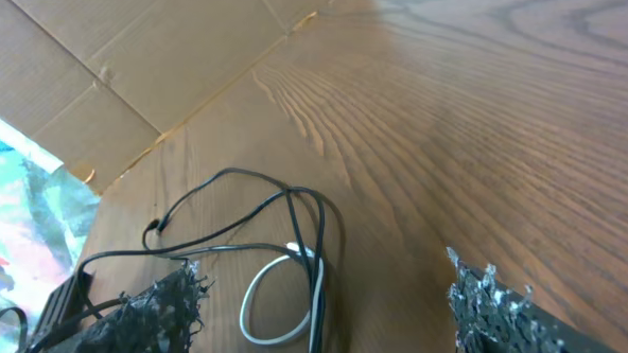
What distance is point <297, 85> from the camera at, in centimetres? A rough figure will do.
approximately 57 cm
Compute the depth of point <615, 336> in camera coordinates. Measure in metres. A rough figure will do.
approximately 0.15 m
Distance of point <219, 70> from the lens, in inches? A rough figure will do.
approximately 31 in
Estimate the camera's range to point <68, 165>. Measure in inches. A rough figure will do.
approximately 31 in
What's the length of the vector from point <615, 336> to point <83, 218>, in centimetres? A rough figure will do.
approximately 101 cm
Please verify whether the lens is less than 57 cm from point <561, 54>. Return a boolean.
true
